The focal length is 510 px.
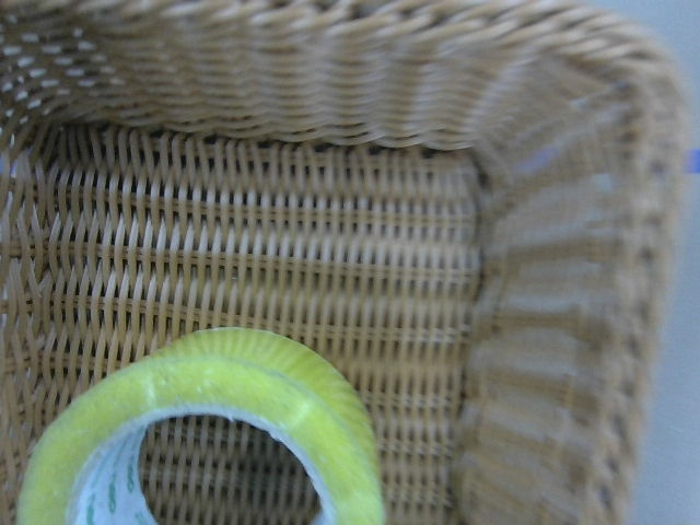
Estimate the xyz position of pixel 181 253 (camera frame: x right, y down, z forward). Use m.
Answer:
(-0.065, -0.004, 0.194)

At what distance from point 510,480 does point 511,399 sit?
28 mm

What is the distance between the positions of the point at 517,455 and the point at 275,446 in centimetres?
9.0

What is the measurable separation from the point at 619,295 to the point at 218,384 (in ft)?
0.390

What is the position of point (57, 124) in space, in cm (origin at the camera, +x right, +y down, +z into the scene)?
(-11.0, -5.3, 19.1)

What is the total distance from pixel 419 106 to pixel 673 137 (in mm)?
75

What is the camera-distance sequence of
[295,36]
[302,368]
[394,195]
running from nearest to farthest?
[295,36], [302,368], [394,195]

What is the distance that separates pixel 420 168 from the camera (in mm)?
195

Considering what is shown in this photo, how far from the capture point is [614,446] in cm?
14.5

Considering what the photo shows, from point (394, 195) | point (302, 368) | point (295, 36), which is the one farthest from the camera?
point (394, 195)

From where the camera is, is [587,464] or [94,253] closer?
[587,464]

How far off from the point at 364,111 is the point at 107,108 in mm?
94

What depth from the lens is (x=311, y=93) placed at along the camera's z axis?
0.549 ft

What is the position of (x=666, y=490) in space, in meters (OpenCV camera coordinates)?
(0.133, 0.095, 0.211)

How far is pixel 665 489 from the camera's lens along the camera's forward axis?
0.693ft

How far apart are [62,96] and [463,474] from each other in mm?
204

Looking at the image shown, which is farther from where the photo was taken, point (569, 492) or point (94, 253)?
point (94, 253)

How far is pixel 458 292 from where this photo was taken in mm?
198

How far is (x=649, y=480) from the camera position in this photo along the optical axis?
211 mm

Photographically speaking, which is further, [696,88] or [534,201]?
[696,88]

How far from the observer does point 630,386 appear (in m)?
0.144

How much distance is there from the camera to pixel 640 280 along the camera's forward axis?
0.143 metres

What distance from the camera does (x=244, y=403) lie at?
149mm
